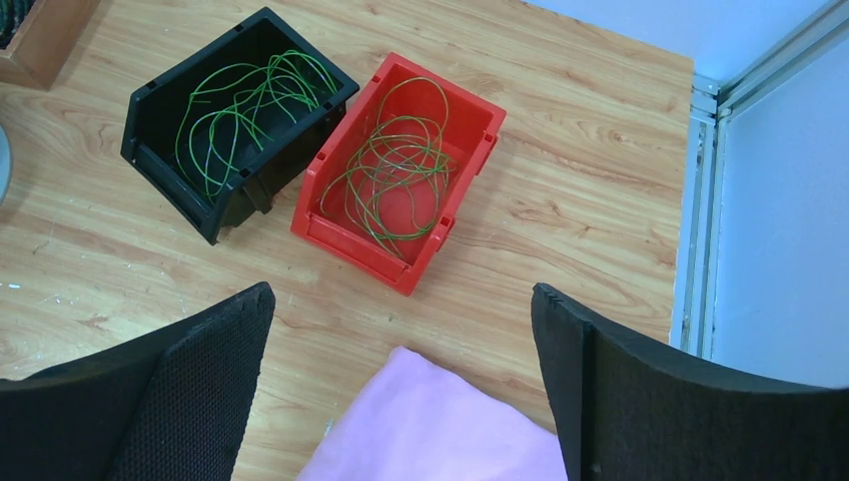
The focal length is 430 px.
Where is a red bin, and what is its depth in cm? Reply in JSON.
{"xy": [398, 210], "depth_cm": 42.3}
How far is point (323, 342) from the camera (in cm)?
37.8
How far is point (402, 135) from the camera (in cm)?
40.5
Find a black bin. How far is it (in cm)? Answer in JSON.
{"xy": [260, 167], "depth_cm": 33.8}
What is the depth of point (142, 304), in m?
0.368
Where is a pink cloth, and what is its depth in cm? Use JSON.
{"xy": [422, 430], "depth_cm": 33.4}
